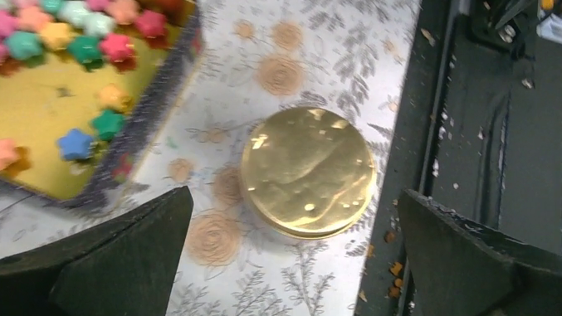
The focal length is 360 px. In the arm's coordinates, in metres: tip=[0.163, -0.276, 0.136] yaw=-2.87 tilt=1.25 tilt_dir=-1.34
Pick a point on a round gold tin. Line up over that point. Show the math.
Round gold tin: pixel (308, 163)
Where the gripper would land: (277, 223)
Error right in the picture ≈ 0.019 m
Error up in the picture ≈ 0.037 m
Picture right, in the arm's axes = (cos(yaw), sin(yaw)) = (cos(-2.87), sin(-2.87)) = (-0.963, -0.268)
Picture up, in the arm's axes = (-sin(yaw), cos(yaw)) = (0.268, -0.963)
Move = error right × picture right + error up × picture up = 0.019 × (-0.963, -0.268) + 0.037 × (0.268, -0.963) = (-0.008, -0.041) m
Target = tip + move = (0.163, -0.276) + (-0.008, -0.041) = (0.155, -0.317) m
Length of the move = √((-0.008)² + (-0.041)²) = 0.042 m
Lined up before the move (within 0.02 m)? 0.042 ≥ 0.02, so no
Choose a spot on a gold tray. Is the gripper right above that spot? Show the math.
Gold tray: pixel (24, 105)
Where the gripper would land: (277, 223)
Error right in the picture ≈ -0.188 m
Error up in the picture ≈ 0.092 m
Picture right, in the arm's axes = (cos(yaw), sin(yaw)) = (cos(-2.87), sin(-2.87)) = (-0.963, -0.268)
Picture up, in the arm's axes = (-sin(yaw), cos(yaw)) = (0.268, -0.963)
Move = error right × picture right + error up × picture up = -0.188 × (-0.963, -0.268) + 0.092 × (0.268, -0.963) = (0.206, -0.038) m
Target = tip + move = (0.163, -0.276) + (0.206, -0.038) = (0.369, -0.314) m
Length of the move = √(0.206² + (-0.038)²) = 0.209 m
Lined up (within 0.02 m)? 0.209 ≥ 0.02, so no
